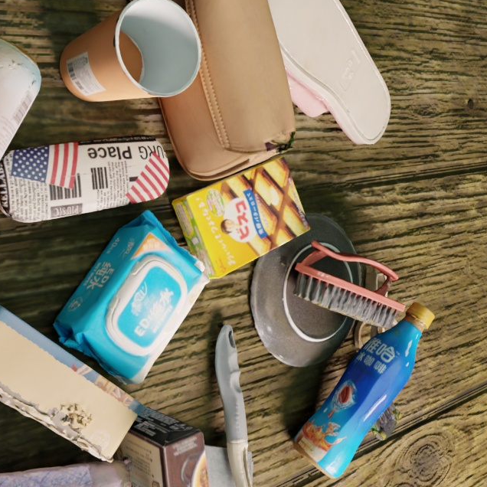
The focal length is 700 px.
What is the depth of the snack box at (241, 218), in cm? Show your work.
Opposite edges: (186, 244), (299, 197)
Real size ≈ 12.6 cm
Size in the image = √((299 − 186)² + (244 − 197)²) = 122 px
Distance from the camera = focal length × real size / size in the image = 700 × 12.6 / 122 = 72.3 cm
